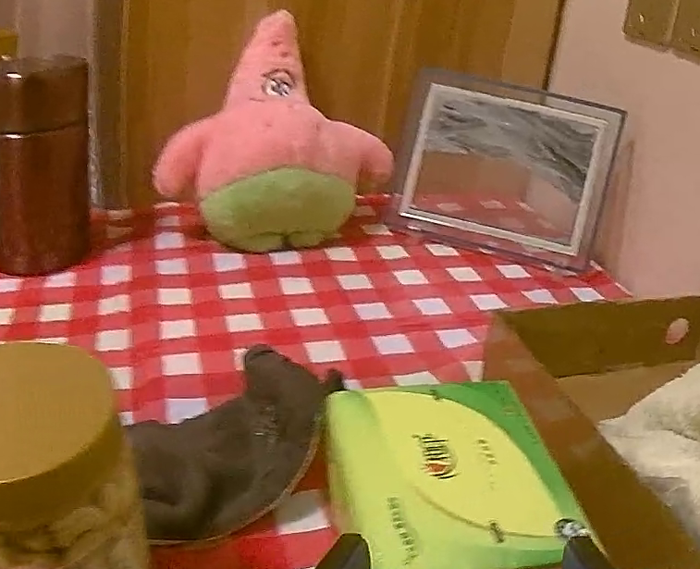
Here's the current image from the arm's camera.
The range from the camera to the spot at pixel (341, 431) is 0.323 m.
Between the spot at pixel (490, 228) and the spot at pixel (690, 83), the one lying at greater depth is the spot at pixel (490, 228).
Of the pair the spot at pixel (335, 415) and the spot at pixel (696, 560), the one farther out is the spot at pixel (335, 415).
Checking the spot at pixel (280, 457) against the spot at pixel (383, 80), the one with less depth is the spot at pixel (280, 457).
